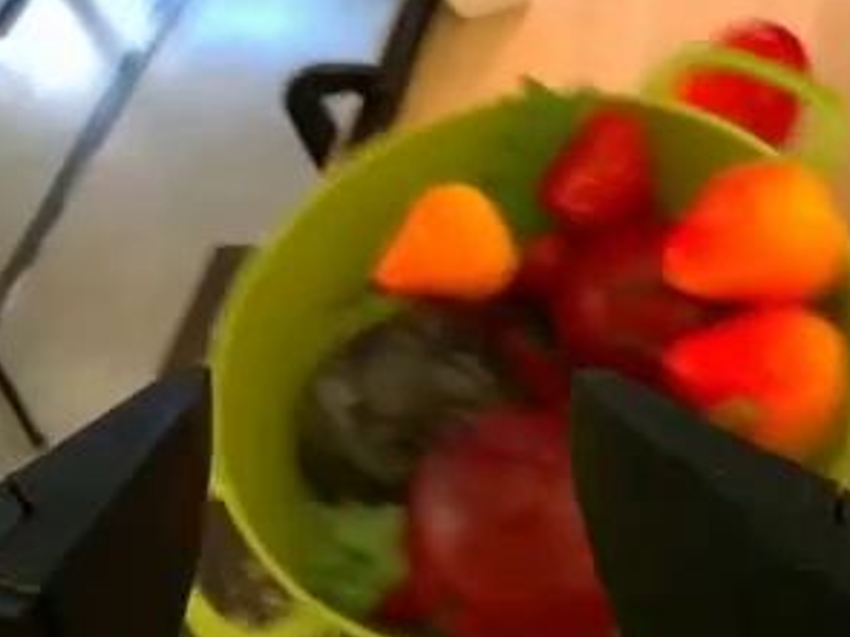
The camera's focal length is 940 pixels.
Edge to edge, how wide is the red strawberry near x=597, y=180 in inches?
0.9

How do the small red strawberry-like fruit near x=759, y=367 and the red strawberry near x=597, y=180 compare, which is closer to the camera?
small red strawberry-like fruit

